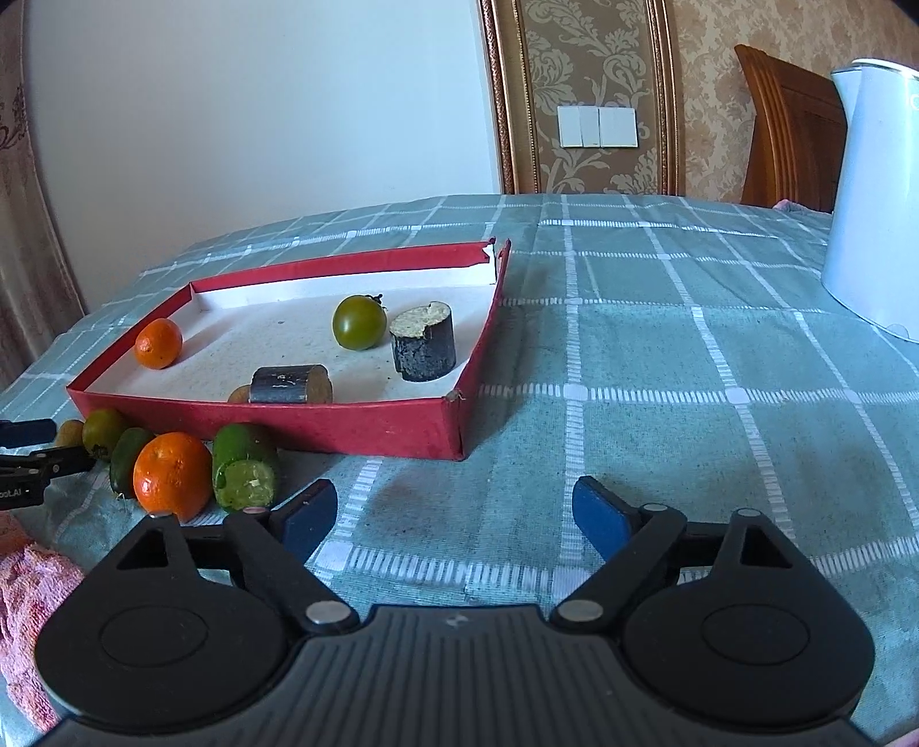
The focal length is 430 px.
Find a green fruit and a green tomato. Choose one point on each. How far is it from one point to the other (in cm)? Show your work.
Green fruit: pixel (126, 452), depth ≈ 17.8 cm
Green tomato: pixel (359, 322), depth ≈ 25.8 cm
Gap across the image ≈ 13.8 cm
Depth gap = 25.8 − 17.8 = 8.0 cm
Total distance = √(gap across the image² + depth gap²) = √(13.8² + 8.0²) = 16.0 cm
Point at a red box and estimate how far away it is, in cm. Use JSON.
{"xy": [234, 317], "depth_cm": 35.3}
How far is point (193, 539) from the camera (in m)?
0.079
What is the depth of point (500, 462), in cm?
18.2
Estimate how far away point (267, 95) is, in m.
0.718
